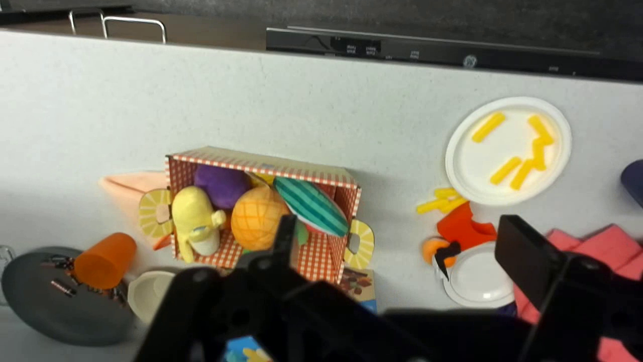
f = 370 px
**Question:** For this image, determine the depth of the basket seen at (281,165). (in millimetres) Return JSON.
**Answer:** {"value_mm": 539}

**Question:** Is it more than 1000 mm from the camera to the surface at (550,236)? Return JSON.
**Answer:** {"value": false}

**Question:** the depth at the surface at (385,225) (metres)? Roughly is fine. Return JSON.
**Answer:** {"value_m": 0.64}

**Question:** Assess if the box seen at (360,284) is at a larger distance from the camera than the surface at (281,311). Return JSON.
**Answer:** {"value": true}

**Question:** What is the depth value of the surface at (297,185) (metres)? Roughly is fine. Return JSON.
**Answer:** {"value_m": 0.51}

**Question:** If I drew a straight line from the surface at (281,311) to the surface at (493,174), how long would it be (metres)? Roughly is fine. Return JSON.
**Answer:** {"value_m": 0.55}

